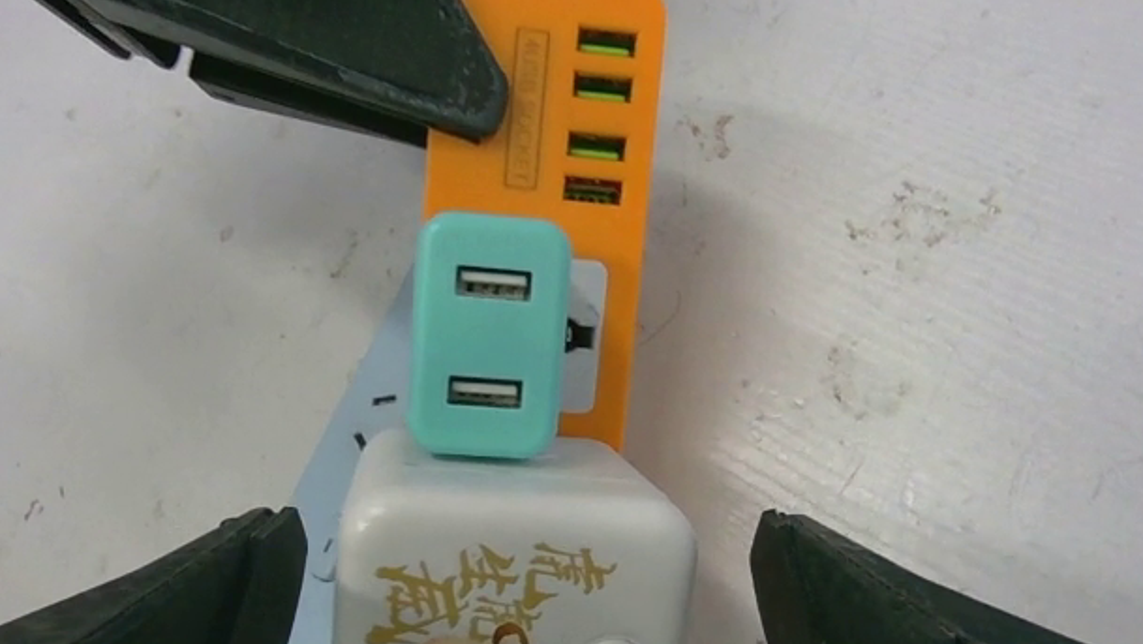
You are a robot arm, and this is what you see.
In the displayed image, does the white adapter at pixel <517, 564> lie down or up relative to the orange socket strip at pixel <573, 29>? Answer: down
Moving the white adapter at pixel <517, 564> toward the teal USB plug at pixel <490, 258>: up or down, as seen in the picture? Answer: up
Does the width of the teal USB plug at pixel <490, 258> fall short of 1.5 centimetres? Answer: no
